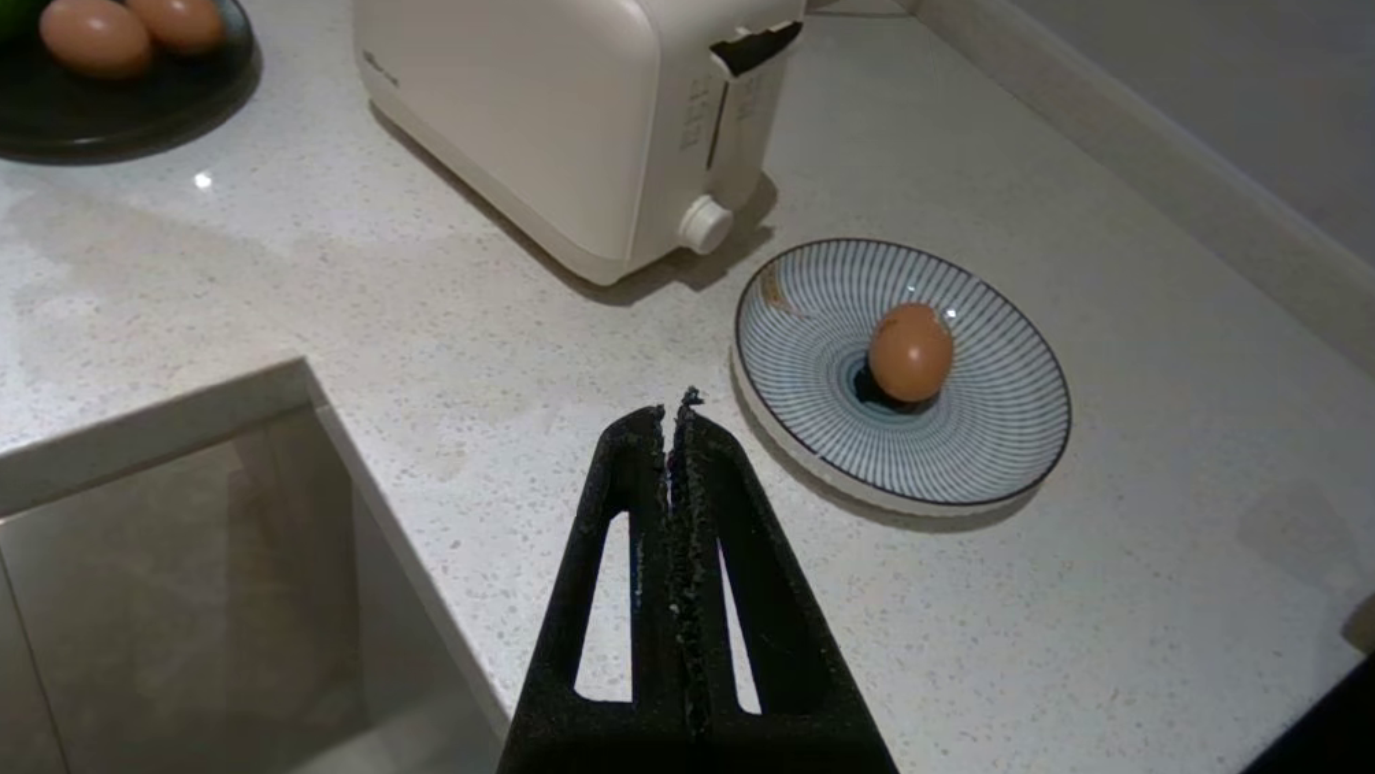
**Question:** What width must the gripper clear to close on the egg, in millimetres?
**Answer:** 42 mm

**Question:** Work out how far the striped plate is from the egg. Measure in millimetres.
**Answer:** 62 mm

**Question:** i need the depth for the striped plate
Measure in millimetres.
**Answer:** 464 mm

